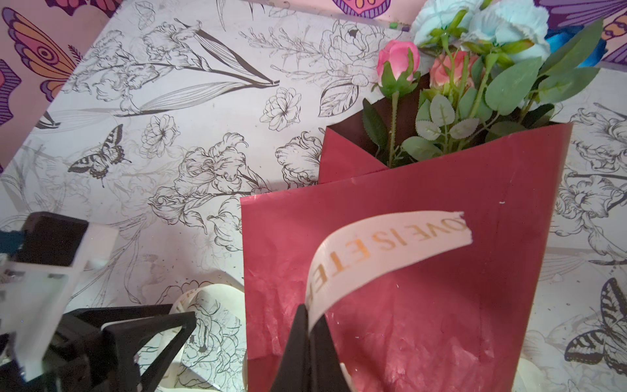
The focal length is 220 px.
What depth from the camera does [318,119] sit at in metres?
0.297

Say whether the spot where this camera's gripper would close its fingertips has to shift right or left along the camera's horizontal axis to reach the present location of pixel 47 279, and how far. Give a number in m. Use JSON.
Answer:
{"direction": "left", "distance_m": 0.159}

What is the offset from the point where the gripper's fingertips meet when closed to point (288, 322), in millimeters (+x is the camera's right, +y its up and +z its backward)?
(-18, -68, -117)

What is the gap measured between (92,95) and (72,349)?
0.352 metres

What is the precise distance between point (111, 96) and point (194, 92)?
0.443 feet

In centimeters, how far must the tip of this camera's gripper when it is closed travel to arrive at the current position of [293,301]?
13.4

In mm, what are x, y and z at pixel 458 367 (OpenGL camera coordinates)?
(115, -126, -168)

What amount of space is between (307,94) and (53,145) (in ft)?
1.239

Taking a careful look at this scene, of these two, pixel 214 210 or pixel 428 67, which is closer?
pixel 214 210

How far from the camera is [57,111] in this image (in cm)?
33.9

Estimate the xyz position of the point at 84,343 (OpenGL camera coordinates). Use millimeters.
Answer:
(-154, -99, -152)

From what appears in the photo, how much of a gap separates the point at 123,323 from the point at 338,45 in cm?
38.6

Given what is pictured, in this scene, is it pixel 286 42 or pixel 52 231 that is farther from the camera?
pixel 286 42

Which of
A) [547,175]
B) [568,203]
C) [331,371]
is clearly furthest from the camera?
[568,203]

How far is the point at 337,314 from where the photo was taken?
20.2 centimetres

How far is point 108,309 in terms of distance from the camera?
0.668ft

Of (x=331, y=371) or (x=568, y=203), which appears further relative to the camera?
(x=568, y=203)

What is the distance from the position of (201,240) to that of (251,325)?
0.114 metres

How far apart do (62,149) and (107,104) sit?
0.280ft

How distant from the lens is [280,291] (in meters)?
0.219

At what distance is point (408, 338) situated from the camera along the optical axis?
183 millimetres

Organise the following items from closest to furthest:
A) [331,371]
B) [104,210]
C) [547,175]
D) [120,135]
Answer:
[331,371]
[547,175]
[104,210]
[120,135]

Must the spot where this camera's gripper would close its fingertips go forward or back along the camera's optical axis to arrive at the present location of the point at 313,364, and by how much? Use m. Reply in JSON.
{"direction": "back", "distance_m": 0.030}

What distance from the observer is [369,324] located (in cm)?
19.4

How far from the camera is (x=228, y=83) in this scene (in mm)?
326

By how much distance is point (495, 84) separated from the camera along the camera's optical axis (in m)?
0.221

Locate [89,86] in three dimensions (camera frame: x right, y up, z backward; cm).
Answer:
(-34.4, 15.4, -34.7)
